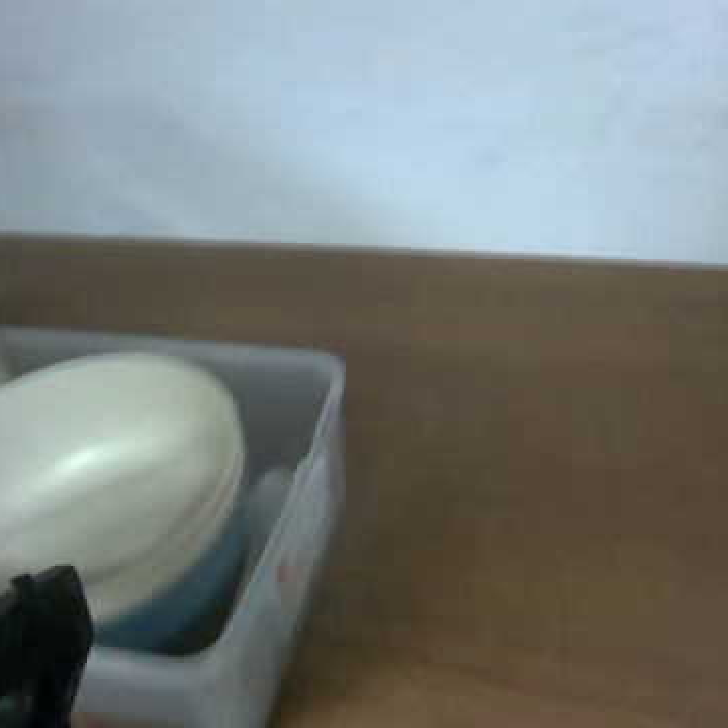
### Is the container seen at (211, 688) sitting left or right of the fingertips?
left

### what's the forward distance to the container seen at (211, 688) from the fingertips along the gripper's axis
105 mm

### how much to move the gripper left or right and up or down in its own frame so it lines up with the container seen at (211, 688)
75 mm left, then 149 mm down

